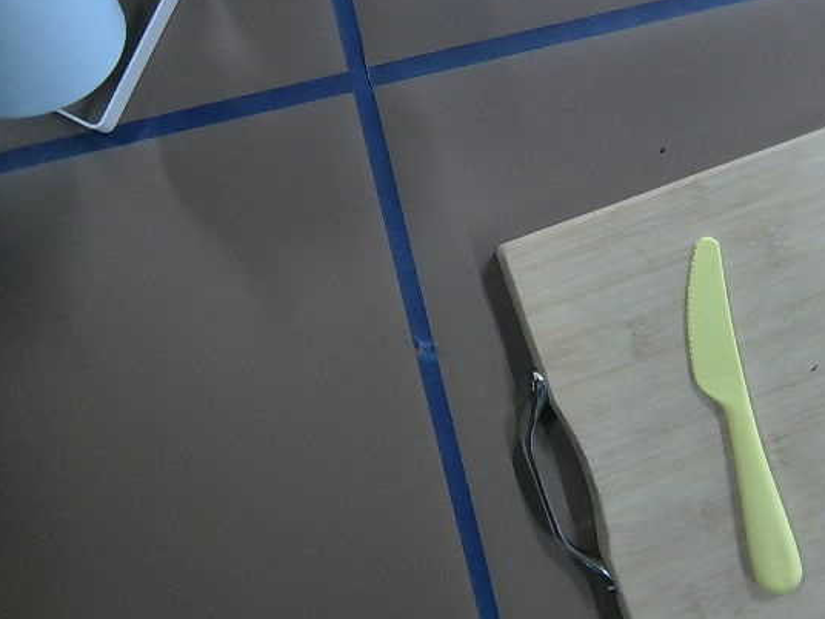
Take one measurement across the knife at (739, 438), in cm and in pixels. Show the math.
Physical size ≈ 16.9 cm
Opposite edges: (692, 257), (779, 593)
Size in the image = √((779 - 692)² + (593 - 257)²) = 347 px
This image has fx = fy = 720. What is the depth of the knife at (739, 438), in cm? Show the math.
Depth = focal length · physical size / size in the image = 720 · 16.9 / 347 = 35.1 cm
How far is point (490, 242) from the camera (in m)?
0.35
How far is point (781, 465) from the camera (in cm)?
34.9
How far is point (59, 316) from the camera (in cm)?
34.5
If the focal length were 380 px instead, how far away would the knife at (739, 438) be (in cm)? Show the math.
Depth = focal length · physical size / size in the image = 380 · 16.9 / 347 = 18.5 cm
